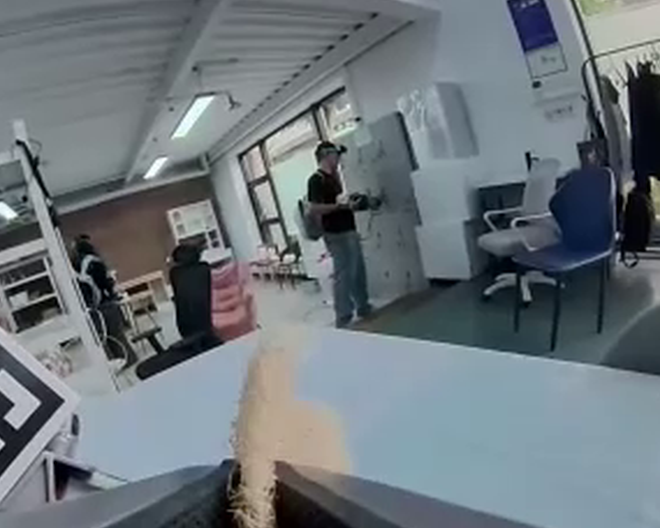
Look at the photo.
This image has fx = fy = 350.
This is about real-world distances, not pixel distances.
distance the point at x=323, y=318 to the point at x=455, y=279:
1.41 m
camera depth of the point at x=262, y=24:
2.80 m
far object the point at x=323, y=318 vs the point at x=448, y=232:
The point at x=323, y=318
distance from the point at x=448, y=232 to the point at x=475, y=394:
2.90 m
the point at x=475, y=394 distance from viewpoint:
0.36 m
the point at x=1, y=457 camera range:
0.10 m
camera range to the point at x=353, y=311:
3.31 m
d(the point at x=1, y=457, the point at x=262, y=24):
3.53 m
